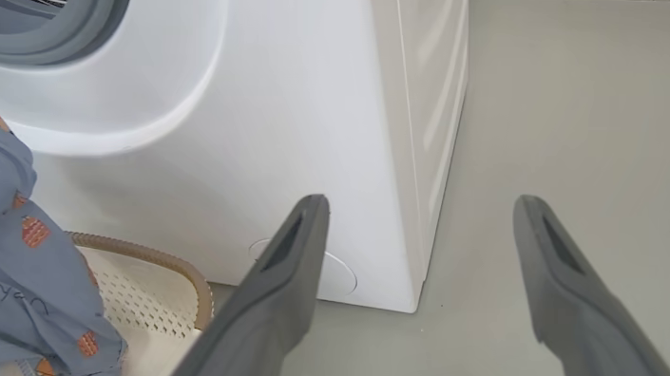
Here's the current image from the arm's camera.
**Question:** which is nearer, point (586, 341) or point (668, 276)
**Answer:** Point (586, 341)

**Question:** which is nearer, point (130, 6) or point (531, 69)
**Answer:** Point (130, 6)

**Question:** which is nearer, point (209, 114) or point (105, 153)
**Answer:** Point (209, 114)

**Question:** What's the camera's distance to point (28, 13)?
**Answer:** 40.5 cm

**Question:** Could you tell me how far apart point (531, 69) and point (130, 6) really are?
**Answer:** 63.2 cm

